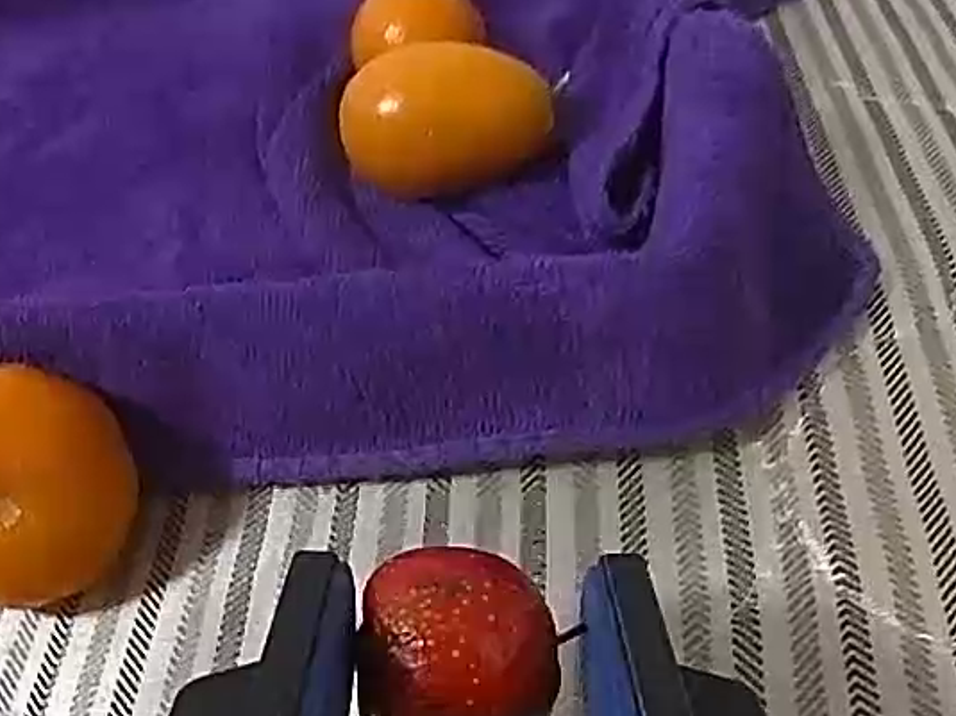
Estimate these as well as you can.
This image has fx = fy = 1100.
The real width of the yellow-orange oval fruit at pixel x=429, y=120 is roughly 3.0 cm.
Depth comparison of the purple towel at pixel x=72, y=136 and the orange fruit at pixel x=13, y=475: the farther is the purple towel.
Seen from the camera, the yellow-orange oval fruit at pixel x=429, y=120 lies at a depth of 21.1 cm.
